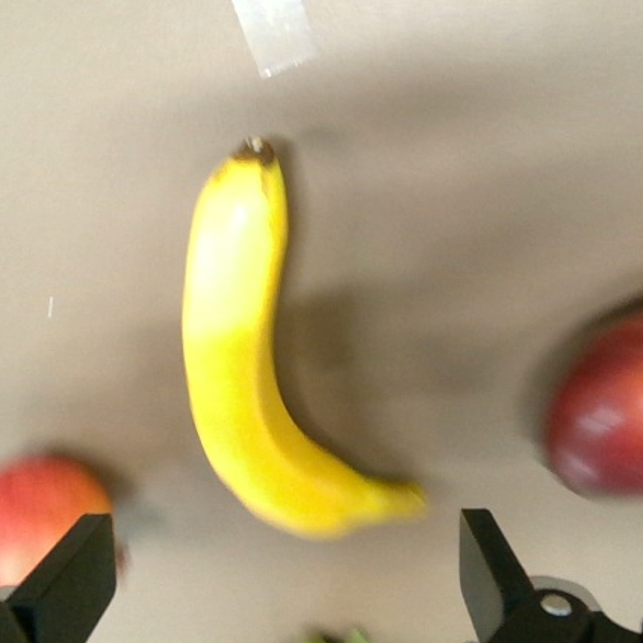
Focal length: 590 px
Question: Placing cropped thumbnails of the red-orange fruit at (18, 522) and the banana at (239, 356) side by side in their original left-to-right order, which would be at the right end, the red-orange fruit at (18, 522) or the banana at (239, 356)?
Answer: the banana

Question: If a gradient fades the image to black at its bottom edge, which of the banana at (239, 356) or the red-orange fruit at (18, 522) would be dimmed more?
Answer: the red-orange fruit

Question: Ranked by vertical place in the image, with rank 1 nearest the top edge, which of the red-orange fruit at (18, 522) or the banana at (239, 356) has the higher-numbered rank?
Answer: the red-orange fruit

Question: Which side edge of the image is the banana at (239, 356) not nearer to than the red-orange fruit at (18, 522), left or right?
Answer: left

